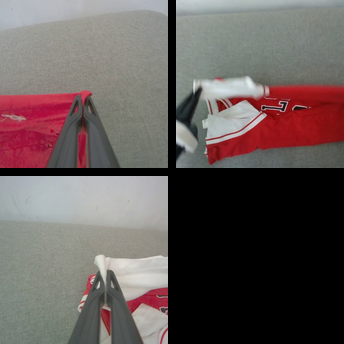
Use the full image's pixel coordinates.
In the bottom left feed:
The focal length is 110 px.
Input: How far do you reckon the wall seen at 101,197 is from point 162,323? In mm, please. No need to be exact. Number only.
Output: 418
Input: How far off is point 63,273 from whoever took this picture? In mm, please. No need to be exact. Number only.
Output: 212
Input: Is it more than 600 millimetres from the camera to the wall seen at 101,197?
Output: No
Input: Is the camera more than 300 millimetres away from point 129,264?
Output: No
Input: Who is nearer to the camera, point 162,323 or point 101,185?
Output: point 162,323
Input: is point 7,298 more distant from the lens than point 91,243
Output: No
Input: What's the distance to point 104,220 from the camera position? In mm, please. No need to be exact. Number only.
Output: 493
